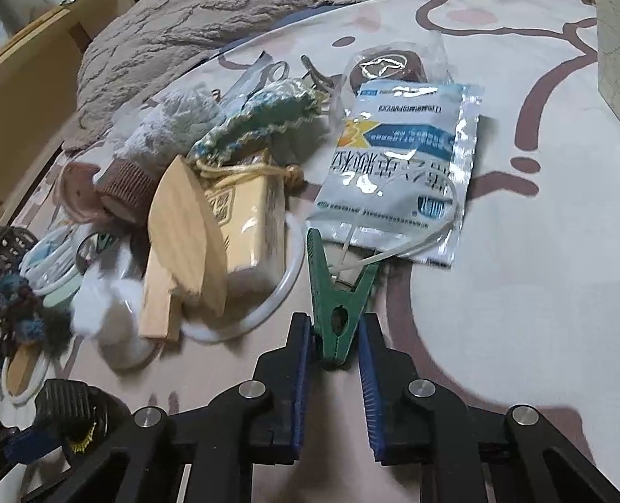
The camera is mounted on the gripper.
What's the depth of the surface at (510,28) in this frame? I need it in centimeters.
19.8 centimeters

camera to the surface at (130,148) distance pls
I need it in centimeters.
18.5 centimeters

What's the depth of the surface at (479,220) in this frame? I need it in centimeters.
12.4 centimeters

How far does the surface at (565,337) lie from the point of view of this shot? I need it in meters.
0.085 meters

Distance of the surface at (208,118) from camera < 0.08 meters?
no

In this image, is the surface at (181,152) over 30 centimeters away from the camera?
no

